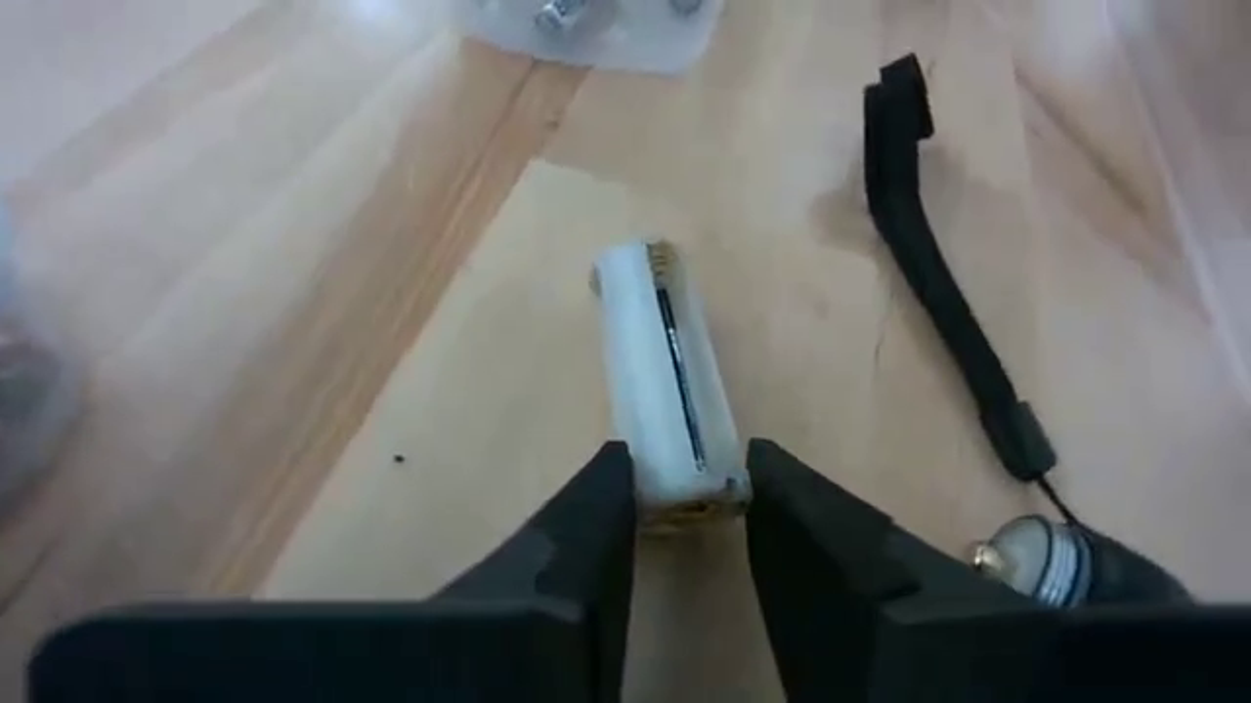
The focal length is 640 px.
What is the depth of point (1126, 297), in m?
0.170
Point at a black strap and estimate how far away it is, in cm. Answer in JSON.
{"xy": [939, 274], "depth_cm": 15.2}
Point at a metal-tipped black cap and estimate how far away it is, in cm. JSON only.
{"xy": [1048, 563], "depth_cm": 9.7}
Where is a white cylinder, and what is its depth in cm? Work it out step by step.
Location: (661, 372)
Edges: (610, 397), (717, 368)
Span in pixels = √((717 - 610)² + (397 - 368)²) = 111 px
True span ≈ 1.9 cm
Depth = focal length × true span / span in pixels = 640 × 1.9 / 111 = 11.0 cm
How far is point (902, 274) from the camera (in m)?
0.158
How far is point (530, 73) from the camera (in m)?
0.178
